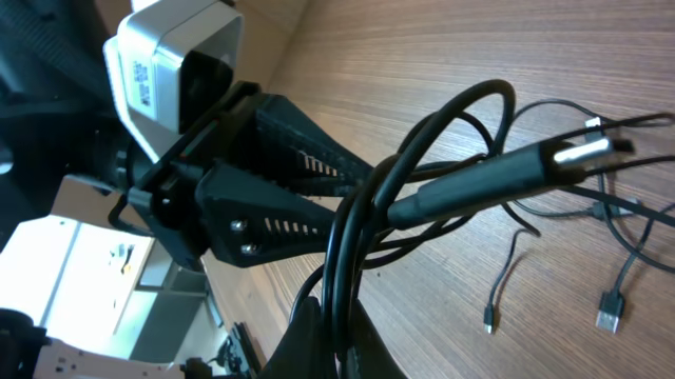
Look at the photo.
**Which object has the greater depth, pixel 21,243 or pixel 364,40?
[A] pixel 21,243
[B] pixel 364,40**
[A]

**From where this photo was taken, how far away is pixel 382,332?
[A] 43.5 centimeters
[B] 21.4 centimeters
[C] 10.6 centimeters
[D] 88.1 centimeters**
[A]

**farther from camera: pixel 471,218 or pixel 157,257?
[A] pixel 157,257
[B] pixel 471,218**
[A]

